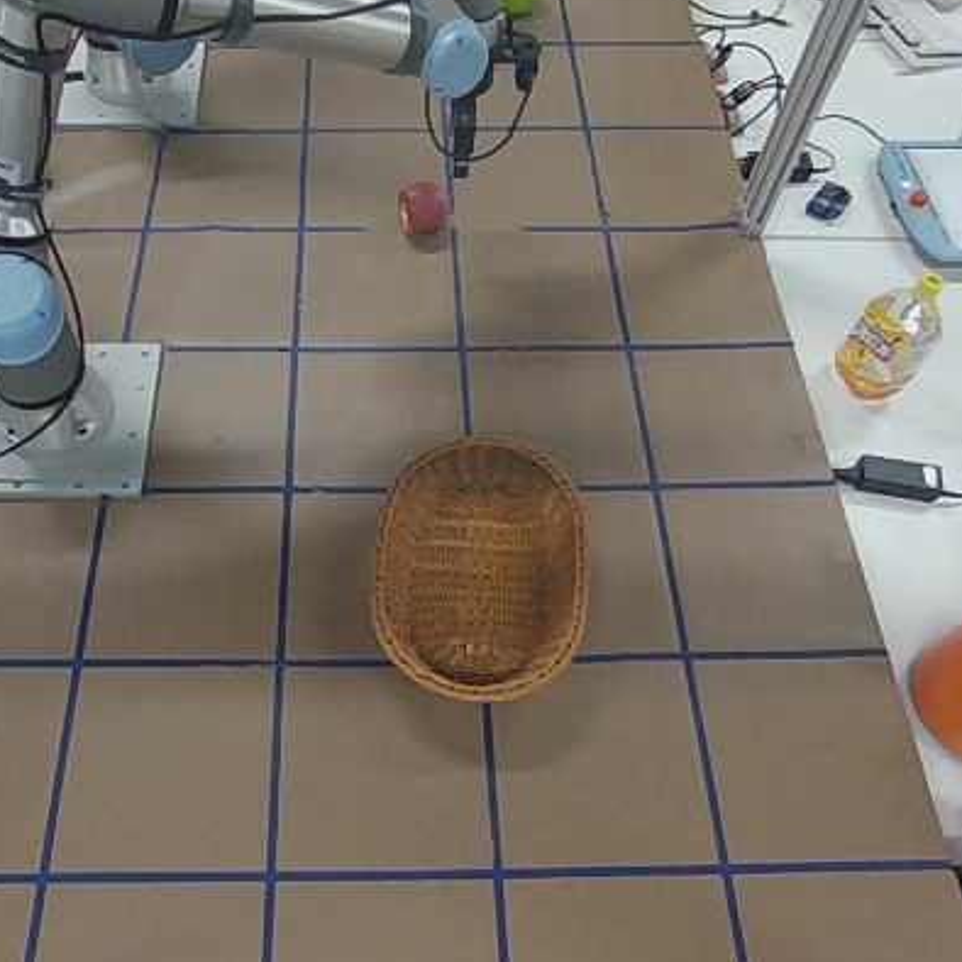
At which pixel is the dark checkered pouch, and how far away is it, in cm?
(828, 201), 151.7 cm
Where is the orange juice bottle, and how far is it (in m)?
(892, 333), 1.240 m
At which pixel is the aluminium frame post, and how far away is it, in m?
(838, 10), 1.104 m
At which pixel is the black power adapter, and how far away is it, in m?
(919, 482), 1.253 m
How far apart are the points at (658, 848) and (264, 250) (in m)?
1.008
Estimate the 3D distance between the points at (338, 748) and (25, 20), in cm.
82.1
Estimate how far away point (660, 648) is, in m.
1.067
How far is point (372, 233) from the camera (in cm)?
141.5
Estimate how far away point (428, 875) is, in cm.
94.6
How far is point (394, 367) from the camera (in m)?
1.278
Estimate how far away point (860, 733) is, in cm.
101.2
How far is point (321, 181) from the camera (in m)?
1.474
